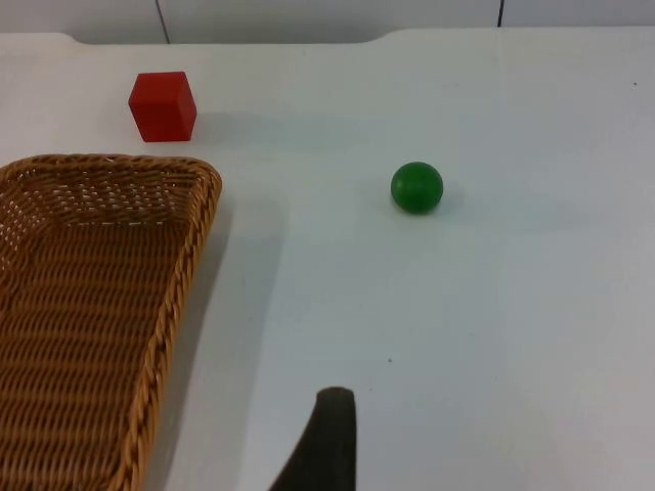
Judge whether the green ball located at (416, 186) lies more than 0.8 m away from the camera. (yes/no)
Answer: no
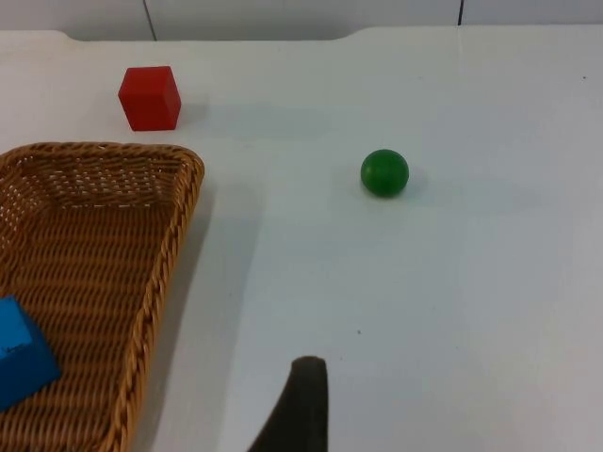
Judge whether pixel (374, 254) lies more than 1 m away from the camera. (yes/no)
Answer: no
